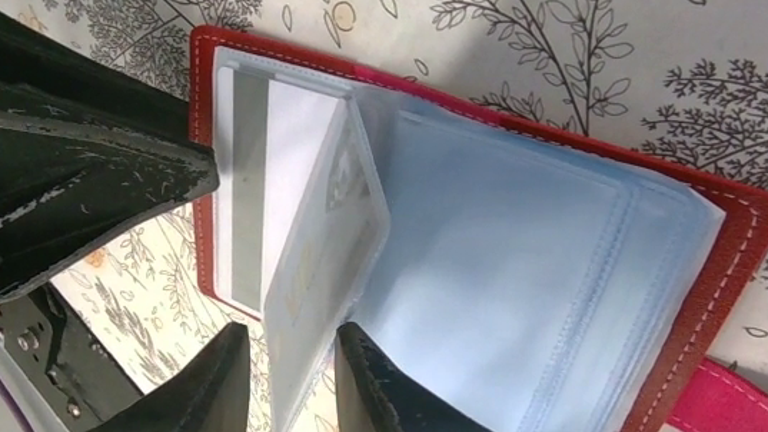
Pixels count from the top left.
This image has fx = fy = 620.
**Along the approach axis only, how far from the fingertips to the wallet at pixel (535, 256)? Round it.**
0.01 m.

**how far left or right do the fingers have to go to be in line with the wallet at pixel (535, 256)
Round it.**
Right 0.06 m.

